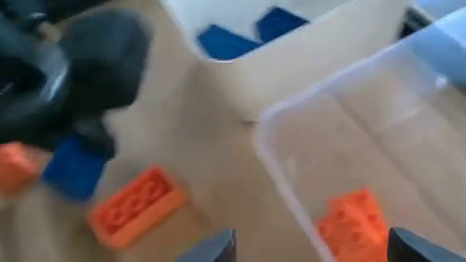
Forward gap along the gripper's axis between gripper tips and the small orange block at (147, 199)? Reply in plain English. The approach-axis offset between the TCP and the small orange block at (147, 199) is 14.9 cm.
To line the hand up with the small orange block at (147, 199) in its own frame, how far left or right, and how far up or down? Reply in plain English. The sideways and vertical offset from the gripper's axis to the small orange block at (147, 199) is 11.7 cm left and 5.0 cm down.
